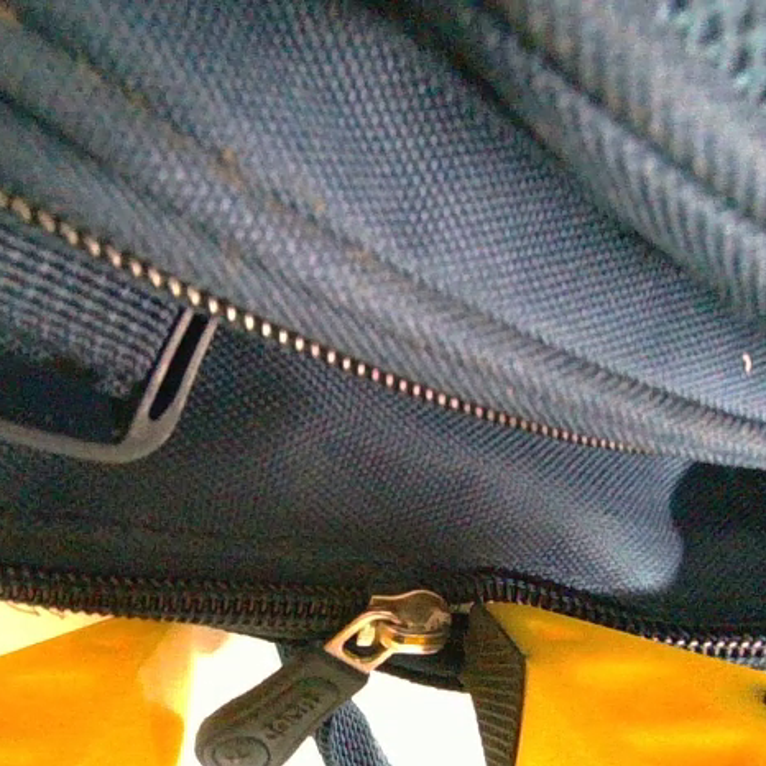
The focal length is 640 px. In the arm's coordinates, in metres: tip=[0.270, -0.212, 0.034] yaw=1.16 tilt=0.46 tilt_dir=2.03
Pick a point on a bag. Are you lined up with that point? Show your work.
Bag: pixel (240, 316)
Going straight down, the gripper lands at: (336, 629)
Gap right in the image ≈ -0.018 m
Gap up in the image ≈ 0.046 m
Image right, in the arm's axes = (cos(yaw), sin(yaw)) = (cos(1.16), sin(1.16)) = (0.399, 0.917)
Image up, in the arm's axes = (-sin(yaw), cos(yaw)) = (-0.917, 0.399)
Move = gap right × image right + gap up × image up = -0.018 × (0.399, 0.917) + 0.046 × (-0.917, 0.399) = (-0.049, 0.002) m
Goal = tip + move = (0.270, -0.212) + (-0.049, 0.002) = (0.221, -0.210) m
Distance to move = √((-0.049)² + 0.002²) = 0.049 m
Lined up (within 0.02 m)? 0.049 ≥ 0.02, so no
